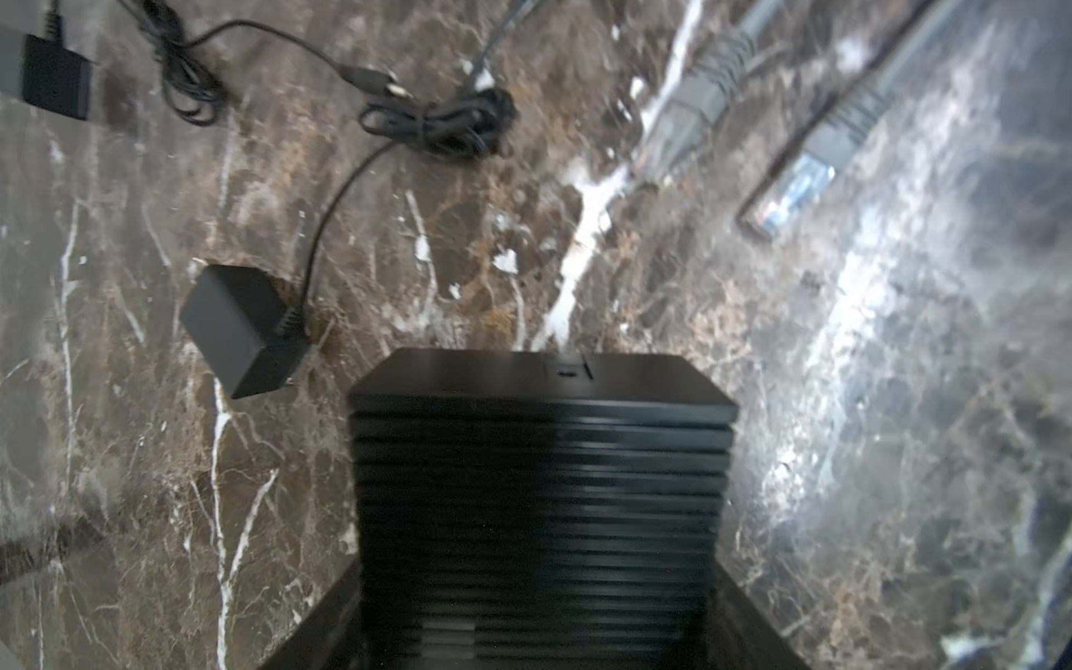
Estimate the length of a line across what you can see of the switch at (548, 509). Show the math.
Actual size ≈ 6.4 cm
Edges: (357, 509), (721, 509)
Size in pixels = 721 - 357 = 364 px
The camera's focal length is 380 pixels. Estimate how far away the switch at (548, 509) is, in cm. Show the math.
Distance from the camera = focal length · actual size / size in pixels = 380 · 6.4 / 364 = 6.7 cm
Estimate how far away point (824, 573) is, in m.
0.120
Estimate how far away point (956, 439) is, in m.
0.107
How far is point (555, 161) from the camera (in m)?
0.138
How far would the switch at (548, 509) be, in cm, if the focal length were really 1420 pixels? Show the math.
Distance from the camera = focal length · actual size / size in pixels = 1420 · 6.4 / 364 = 25.0 cm
